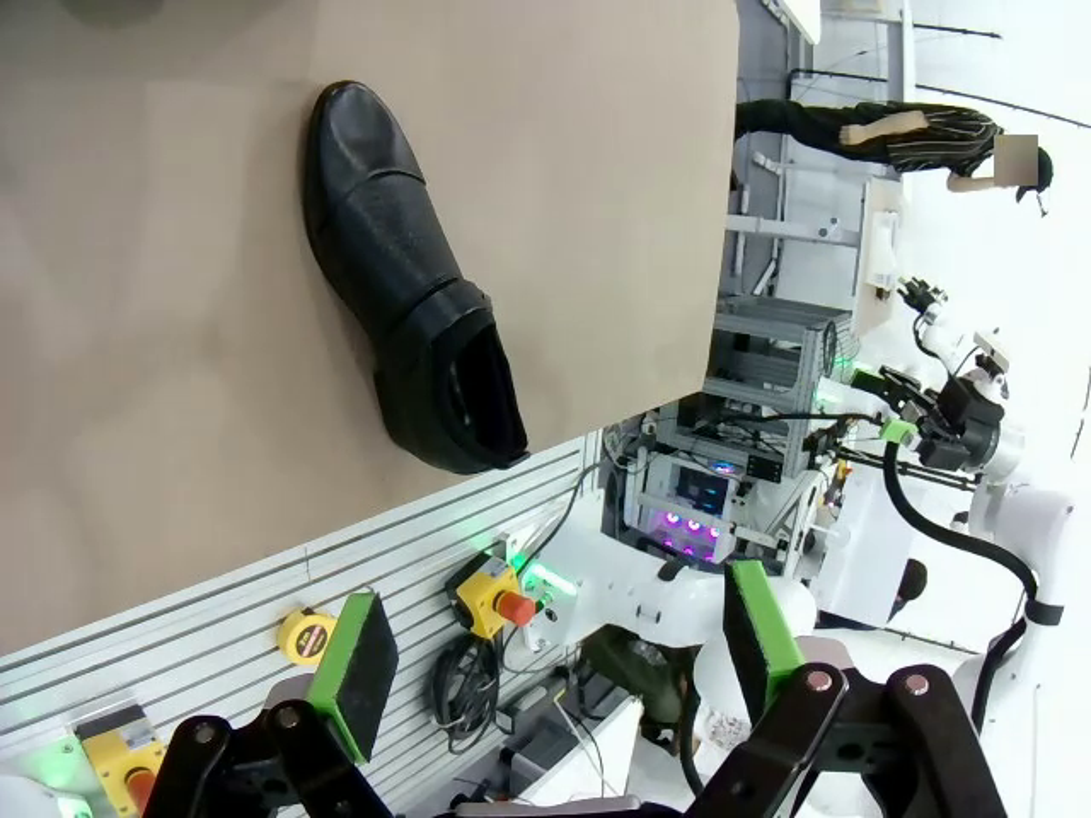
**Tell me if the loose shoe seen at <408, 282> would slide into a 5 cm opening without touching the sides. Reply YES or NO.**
NO

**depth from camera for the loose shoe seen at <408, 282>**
13.9 in

